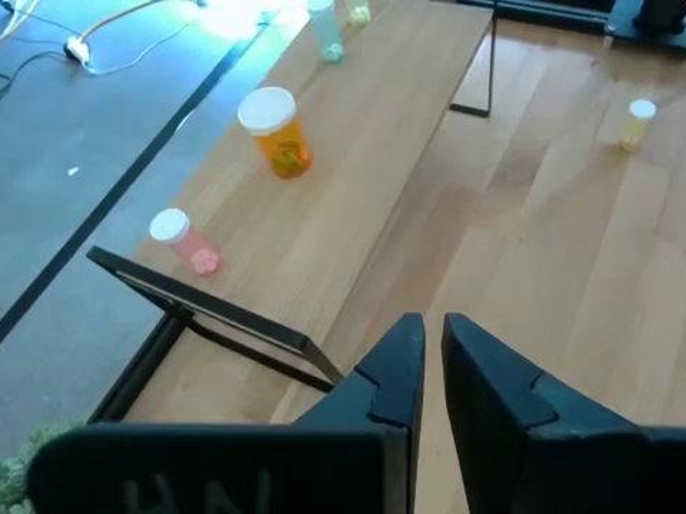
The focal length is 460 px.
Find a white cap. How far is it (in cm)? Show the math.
Pixel: (266, 109)
Edge pixels: (243, 123), (291, 95)
Size in the image = sqrt((291 - 243)**2 + (123 - 95)**2) = 56 px
True size ~ 4.4 cm
Distance from the camera = focal length * true size / size in the image = 460 * 4.4 / 56 = 36.1 cm
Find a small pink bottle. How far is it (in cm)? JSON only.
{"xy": [172, 230], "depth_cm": 32.5}
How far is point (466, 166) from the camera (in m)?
0.57
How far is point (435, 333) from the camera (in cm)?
47.7
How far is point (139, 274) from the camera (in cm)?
34.6
